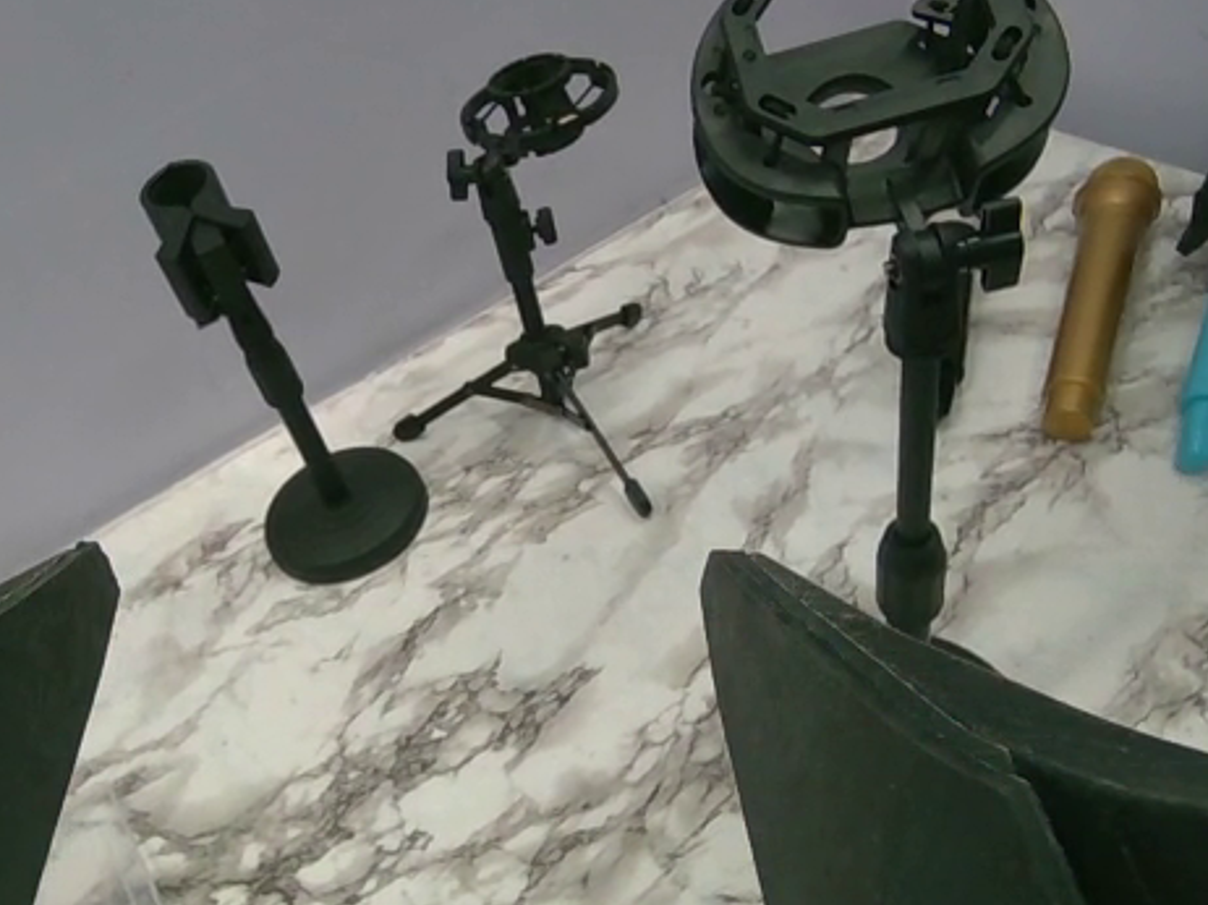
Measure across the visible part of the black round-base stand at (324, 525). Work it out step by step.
True size ~ 10.7 cm
Edge pixels: (270, 553), (420, 478)
Size in pixels = sqrt((420 - 270)**2 + (553 - 478)**2) = 168 px
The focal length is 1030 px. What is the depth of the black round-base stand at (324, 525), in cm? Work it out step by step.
Distance = focal length * true size / size in pixels = 1030 * 10.7 / 168 = 65.6 cm
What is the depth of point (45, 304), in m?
0.65
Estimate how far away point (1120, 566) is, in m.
0.50
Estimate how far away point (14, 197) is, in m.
0.61
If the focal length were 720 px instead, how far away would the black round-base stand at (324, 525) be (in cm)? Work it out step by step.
Distance = focal length * true size / size in pixels = 720 * 10.7 / 168 = 45.9 cm
